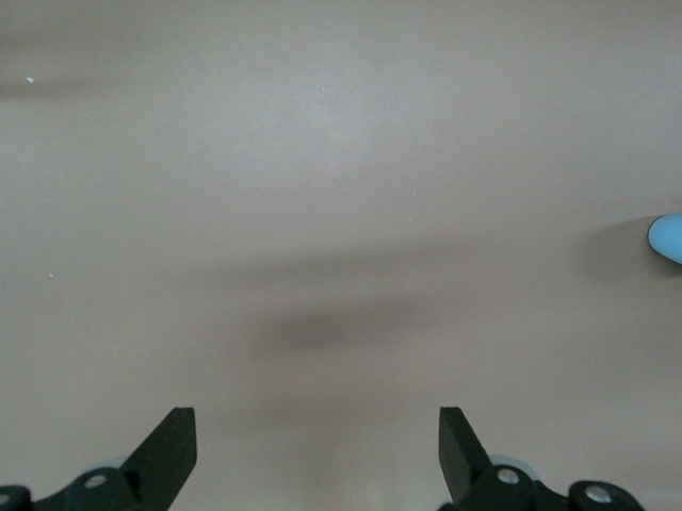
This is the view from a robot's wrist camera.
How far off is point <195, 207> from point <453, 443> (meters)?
About 0.487 meters.
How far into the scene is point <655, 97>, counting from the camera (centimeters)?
The depth is 52.7 centimeters.
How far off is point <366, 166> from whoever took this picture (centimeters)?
53.4 centimeters, roughly.
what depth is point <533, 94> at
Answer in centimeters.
52.1 centimeters, roughly.
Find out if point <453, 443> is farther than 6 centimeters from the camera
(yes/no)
yes
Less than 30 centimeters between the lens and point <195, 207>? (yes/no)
no
